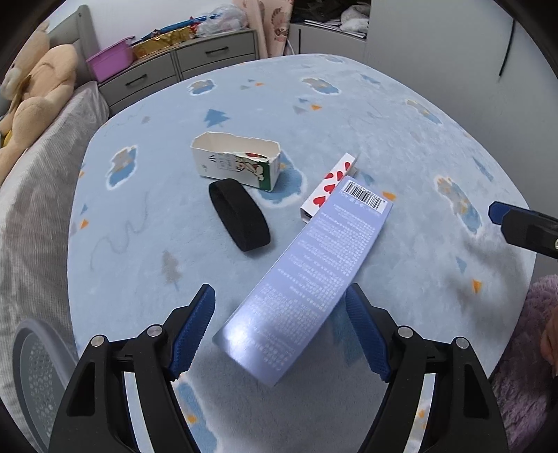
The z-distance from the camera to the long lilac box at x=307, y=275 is 4.7 inches.
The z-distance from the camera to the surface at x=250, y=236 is 5.6 inches.
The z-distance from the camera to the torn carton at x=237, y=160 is 6.6 inches.
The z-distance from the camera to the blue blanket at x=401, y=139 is 9.1 inches.
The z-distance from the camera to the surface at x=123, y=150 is 9.4 inches.
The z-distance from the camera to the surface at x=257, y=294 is 4.5 inches.
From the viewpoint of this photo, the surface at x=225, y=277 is 6.0 inches away.
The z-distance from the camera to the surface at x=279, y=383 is 4.6 inches.
